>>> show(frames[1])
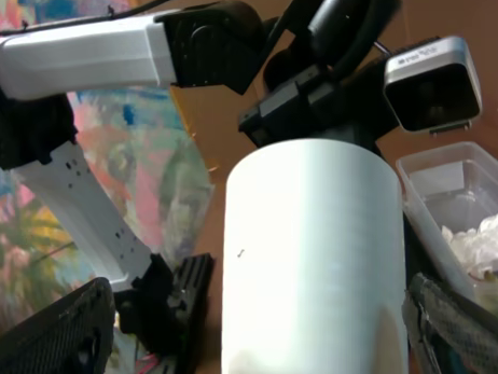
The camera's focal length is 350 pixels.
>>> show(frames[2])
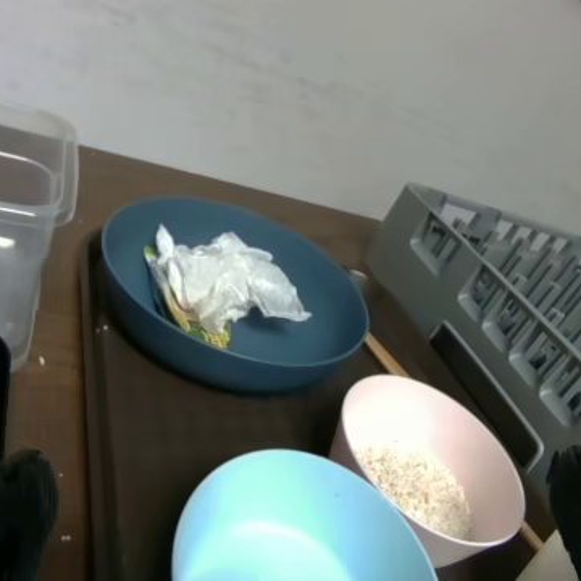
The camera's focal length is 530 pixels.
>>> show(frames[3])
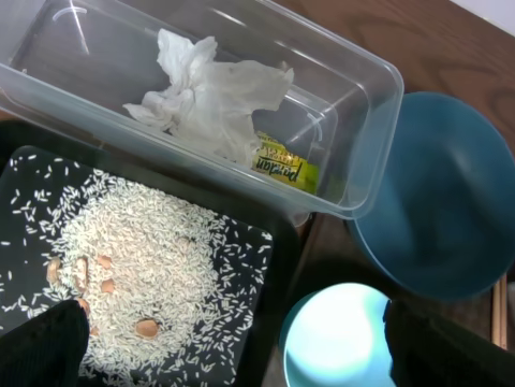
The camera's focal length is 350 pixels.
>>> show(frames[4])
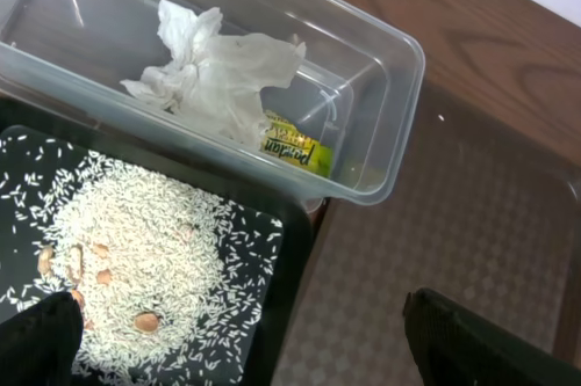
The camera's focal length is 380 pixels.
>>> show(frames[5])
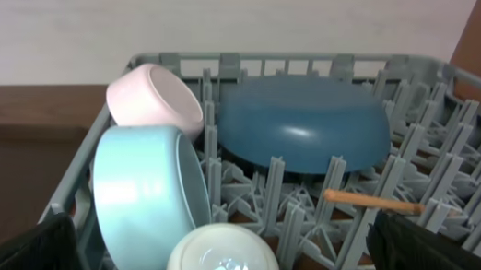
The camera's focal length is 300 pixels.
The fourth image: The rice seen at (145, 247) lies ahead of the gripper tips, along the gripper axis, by 7 inches.
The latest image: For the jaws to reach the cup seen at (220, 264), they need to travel 0 inches to the right, 2 inches down and 1 inch forward.
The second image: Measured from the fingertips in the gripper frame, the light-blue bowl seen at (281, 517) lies 0 inches to the left, 6 inches down and 5 inches forward.
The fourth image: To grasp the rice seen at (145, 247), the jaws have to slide left.
